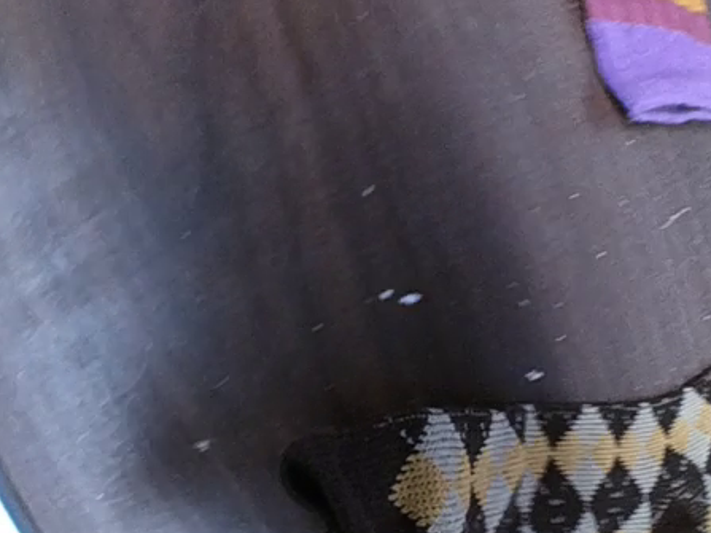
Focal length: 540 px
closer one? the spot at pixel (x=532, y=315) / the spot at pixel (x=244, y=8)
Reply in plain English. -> That's the spot at pixel (x=244, y=8).
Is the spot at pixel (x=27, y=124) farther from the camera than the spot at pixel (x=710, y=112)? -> nope
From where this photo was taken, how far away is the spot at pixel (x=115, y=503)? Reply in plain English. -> 13 centimetres.
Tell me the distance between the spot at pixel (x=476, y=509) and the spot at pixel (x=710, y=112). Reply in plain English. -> ~17 centimetres
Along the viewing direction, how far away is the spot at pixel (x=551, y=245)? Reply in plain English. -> Looks like 17 centimetres.
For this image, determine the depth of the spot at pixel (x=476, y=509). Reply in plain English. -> 14 centimetres, roughly.
